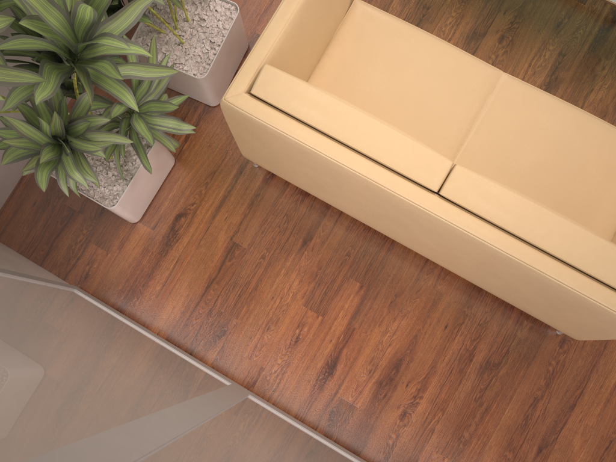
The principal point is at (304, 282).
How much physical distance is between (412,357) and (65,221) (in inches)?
76.8

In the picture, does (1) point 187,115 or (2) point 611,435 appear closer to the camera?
(2) point 611,435

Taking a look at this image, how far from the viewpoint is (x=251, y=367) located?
2.68 metres

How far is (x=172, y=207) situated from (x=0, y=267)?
88 cm

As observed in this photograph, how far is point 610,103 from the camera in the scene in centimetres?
275

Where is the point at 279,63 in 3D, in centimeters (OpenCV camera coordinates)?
(-10, -88, 212)

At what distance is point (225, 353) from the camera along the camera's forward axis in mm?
2697

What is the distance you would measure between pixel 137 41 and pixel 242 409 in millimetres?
1844

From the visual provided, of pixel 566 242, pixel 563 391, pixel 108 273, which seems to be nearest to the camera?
pixel 566 242

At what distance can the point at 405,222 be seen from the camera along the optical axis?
2.16 meters

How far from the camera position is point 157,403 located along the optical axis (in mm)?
1576

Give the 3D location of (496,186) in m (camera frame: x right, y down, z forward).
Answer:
(0.68, -0.34, 1.88)

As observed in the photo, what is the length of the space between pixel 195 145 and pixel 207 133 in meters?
0.09

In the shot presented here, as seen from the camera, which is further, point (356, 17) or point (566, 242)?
point (356, 17)

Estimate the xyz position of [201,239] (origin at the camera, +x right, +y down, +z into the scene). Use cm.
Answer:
(-54, -22, 278)

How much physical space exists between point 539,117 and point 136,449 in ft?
6.96

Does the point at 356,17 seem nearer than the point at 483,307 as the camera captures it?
Yes

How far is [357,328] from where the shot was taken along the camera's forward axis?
105 inches

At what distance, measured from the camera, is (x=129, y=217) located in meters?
2.69

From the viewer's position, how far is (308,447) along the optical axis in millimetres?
2175

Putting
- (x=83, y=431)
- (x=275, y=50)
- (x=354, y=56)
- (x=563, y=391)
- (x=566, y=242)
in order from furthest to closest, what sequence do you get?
1. (x=563, y=391)
2. (x=354, y=56)
3. (x=275, y=50)
4. (x=566, y=242)
5. (x=83, y=431)

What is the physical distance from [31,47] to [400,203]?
4.16 ft

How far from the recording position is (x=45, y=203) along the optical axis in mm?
2845
